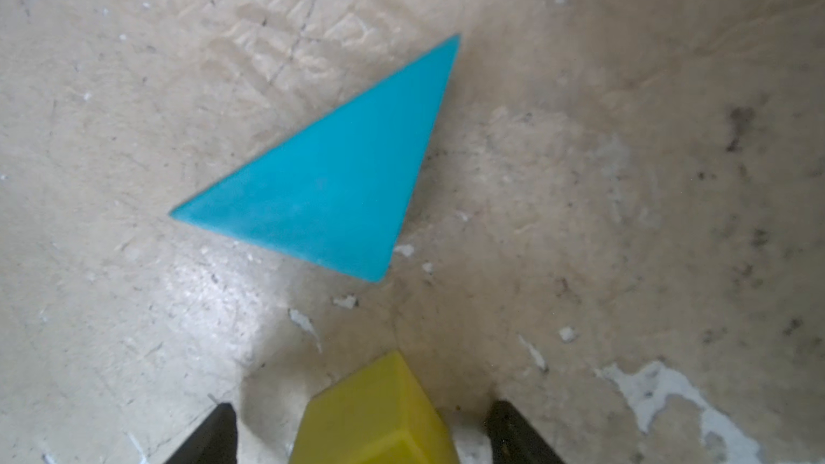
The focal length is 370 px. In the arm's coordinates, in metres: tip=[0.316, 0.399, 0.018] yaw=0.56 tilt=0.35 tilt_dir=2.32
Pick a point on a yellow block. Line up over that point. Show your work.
Yellow block: at (376, 455)
Going straight down, the gripper lands at: (357, 426)
Offset right in the image ≈ 0.005 m
Offset up in the image ≈ 0.012 m, after correcting for the viewing angle (in raw pixels, the point is below the landing spot)
Image right, in the arm's axes = (cos(yaw), sin(yaw)) = (cos(0.56), sin(0.56)) = (0.847, 0.531)
Image up, in the arm's axes = (-sin(yaw), cos(yaw)) = (-0.531, 0.847)
Move = offset right · image right + offset up · image up = 0.005 · (0.847, 0.531) + 0.012 · (-0.531, 0.847) = (-0.002, 0.013) m
New position = tip + move = (0.316, 0.399) + (-0.002, 0.013) = (0.314, 0.412) m
Distance to move = √((-0.002)² + 0.013²) = 0.013 m
Lined up before the move (within 0.02 m)? 0.013 < 0.02, so yes
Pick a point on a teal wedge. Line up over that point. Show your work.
Teal wedge: at (325, 183)
Going straight down, the gripper lands at: (357, 426)
Offset right in the image ≈ -0.004 m
Offset up in the image ≈ 0.059 m
Image right, in the arm's axes = (cos(yaw), sin(yaw)) = (cos(0.56), sin(0.56)) = (0.847, 0.531)
Image up, in the arm's axes = (-sin(yaw), cos(yaw)) = (-0.531, 0.847)
Move = offset right · image right + offset up · image up = -0.004 · (0.847, 0.531) + 0.059 · (-0.531, 0.847) = (-0.035, 0.048) m
New position = tip + move = (0.316, 0.399) + (-0.035, 0.048) = (0.281, 0.447) m
Distance to move = √((-0.035)² + 0.048²) = 0.059 m
Lined up before the move (within 0.02 m)? 0.059 ≥ 0.02, so no
